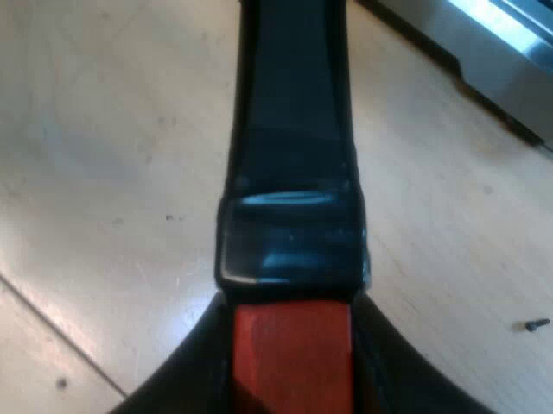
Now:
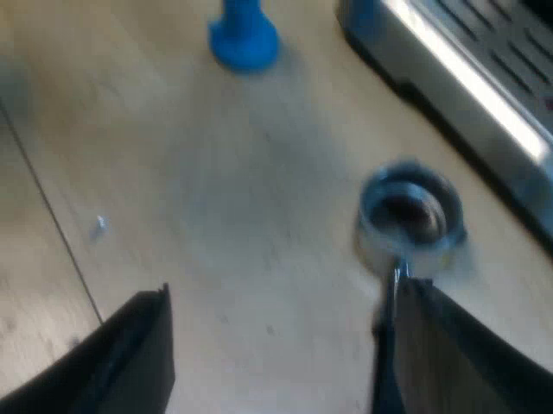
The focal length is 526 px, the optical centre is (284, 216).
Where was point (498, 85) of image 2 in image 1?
out of view
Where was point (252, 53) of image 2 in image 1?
out of view
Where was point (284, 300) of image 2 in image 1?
[183, 200]
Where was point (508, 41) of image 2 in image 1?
out of view
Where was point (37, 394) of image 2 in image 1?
on the gripper
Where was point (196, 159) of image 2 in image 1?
[37, 74]
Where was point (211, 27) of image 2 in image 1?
out of view
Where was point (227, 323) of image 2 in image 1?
[131, 240]
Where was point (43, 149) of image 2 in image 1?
out of view
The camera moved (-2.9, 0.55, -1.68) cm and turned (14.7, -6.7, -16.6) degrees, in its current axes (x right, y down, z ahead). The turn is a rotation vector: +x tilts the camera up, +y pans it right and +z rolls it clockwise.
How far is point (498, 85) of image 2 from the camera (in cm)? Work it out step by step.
Same point in image 1: out of view, so can't triangulate
Depth by eye: about 32.4 cm
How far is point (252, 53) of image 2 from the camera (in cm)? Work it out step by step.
Same point in image 1: out of view, so can't triangulate
Depth by eye: about 37.6 cm
